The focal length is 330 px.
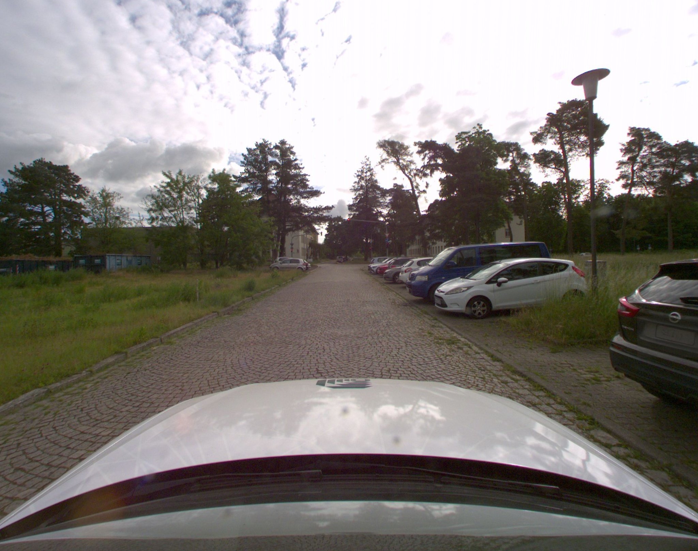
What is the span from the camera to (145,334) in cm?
631

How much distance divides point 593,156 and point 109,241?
6949 cm

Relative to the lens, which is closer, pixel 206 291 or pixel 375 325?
pixel 375 325

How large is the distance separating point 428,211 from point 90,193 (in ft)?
181

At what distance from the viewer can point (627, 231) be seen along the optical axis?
5407 cm

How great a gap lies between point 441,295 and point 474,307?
35.1 inches

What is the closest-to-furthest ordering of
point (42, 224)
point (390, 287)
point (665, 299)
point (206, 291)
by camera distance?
point (665, 299) < point (206, 291) < point (390, 287) < point (42, 224)

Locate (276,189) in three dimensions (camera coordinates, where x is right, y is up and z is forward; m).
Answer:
(-10.82, 12.69, 48.40)

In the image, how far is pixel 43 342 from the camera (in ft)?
19.3

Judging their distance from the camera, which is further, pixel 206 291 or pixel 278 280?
pixel 278 280

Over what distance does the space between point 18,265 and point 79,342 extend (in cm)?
2913

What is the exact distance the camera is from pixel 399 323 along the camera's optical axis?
809 centimetres

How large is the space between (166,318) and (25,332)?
2.57m

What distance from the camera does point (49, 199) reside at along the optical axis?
52.1 meters

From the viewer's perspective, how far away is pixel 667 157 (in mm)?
49681

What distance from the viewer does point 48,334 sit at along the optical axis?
667cm

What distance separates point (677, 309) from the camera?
2.92m

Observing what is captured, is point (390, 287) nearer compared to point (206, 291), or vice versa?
point (206, 291)

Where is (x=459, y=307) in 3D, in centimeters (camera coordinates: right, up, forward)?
(283, -80, 867)

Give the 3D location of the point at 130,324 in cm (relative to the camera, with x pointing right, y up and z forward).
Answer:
(-512, -111, 768)

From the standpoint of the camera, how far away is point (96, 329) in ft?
22.6

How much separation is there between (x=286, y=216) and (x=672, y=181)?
57777 millimetres

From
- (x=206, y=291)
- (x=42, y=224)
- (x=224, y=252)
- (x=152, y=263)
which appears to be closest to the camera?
(x=206, y=291)
